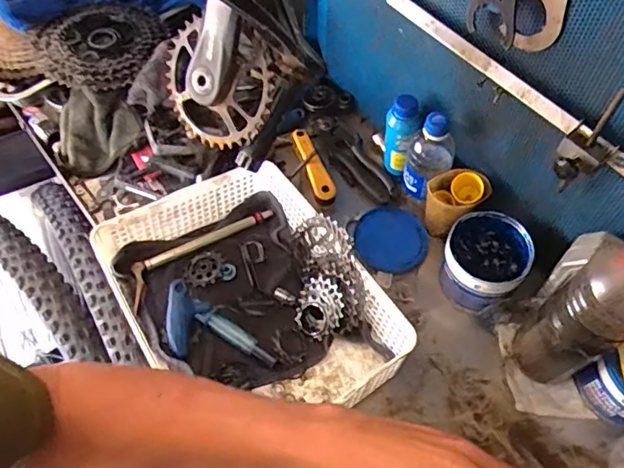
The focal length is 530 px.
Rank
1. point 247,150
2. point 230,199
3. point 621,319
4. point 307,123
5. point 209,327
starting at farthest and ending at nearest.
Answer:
point 307,123 → point 230,199 → point 209,327 → point 247,150 → point 621,319

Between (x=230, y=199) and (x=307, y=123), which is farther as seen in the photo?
(x=307, y=123)

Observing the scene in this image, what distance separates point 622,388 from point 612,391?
0.052 ft

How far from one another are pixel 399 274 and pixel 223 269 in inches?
9.07

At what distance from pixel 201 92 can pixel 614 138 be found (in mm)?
414

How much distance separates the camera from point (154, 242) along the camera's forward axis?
0.69 m

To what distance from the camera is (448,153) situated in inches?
26.72

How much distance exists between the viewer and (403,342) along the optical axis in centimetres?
61.4

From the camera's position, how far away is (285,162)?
2.700 ft

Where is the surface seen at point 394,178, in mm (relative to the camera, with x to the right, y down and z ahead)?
(123, -82, 767)

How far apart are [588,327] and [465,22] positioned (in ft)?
1.10

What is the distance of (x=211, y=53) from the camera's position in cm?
51.0

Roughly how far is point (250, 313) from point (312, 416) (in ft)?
0.89

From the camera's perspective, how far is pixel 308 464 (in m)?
0.36

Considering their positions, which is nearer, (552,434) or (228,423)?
(228,423)

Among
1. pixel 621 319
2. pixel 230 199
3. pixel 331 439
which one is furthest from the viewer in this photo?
pixel 230 199

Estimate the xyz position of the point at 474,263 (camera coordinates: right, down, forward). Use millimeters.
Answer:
(214, 39, 684)

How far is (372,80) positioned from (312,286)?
0.35 metres

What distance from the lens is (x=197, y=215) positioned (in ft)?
2.36

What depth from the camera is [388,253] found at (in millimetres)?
726

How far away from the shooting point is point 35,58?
799mm

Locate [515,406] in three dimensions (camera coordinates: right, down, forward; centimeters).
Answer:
(23.4, 19.8, 60.7)

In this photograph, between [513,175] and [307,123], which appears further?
[307,123]
